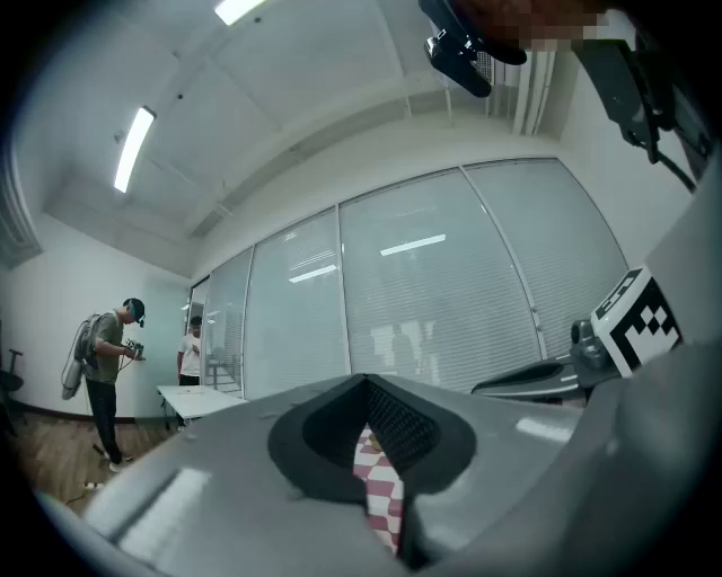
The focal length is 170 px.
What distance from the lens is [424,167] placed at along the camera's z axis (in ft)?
3.810

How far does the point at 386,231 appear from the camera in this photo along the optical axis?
113.1 centimetres

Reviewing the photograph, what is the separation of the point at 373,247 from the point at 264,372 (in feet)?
4.225

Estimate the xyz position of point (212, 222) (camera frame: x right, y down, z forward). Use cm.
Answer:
(-267.2, -119.4, 235.1)

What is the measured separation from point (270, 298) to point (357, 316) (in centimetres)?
82.4

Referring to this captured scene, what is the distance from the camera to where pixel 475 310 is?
31.66 inches

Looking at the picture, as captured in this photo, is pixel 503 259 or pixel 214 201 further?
pixel 214 201

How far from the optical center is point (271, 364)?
3.846ft

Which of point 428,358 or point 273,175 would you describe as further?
point 273,175

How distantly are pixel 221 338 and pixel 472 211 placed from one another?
99.23 inches

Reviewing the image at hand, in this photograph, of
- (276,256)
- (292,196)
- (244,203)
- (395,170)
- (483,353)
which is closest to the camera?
(483,353)

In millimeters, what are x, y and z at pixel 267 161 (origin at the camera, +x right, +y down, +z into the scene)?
(-1136, -1541, 1614)

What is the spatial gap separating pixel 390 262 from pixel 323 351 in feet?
2.373

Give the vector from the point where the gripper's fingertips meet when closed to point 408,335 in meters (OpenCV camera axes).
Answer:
(0.249, 0.202, 0.792)

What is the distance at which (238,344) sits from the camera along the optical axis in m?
1.360

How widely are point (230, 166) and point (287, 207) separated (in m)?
1.078

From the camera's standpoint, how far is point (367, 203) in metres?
1.265

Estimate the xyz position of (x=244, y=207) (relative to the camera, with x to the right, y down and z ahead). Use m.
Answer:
(-1.750, -1.209, 2.093)

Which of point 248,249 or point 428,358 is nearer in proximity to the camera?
point 428,358

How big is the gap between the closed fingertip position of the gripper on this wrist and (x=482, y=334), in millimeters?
912

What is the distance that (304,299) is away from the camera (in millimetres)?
1222

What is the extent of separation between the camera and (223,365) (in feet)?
4.499

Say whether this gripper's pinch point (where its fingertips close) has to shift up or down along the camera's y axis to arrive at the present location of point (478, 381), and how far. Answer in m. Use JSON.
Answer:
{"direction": "down", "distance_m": 0.415}

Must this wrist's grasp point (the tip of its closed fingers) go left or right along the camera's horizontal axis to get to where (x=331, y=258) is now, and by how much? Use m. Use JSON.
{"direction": "left", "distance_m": 0.237}

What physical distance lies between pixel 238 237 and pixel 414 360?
2402mm

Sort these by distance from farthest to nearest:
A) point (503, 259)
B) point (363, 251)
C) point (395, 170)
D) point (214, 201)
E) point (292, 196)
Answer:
point (214, 201), point (292, 196), point (395, 170), point (363, 251), point (503, 259)

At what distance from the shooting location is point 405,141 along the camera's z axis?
1322 mm
